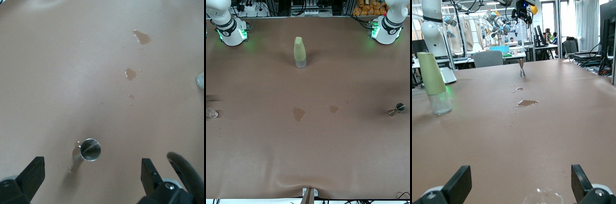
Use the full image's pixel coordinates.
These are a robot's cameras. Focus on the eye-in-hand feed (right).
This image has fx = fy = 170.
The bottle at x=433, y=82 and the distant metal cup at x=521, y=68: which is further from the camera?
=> the distant metal cup
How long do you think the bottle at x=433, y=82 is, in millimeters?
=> 236 millimeters
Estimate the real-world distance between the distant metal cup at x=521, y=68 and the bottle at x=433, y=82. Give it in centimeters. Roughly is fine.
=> 70 centimeters
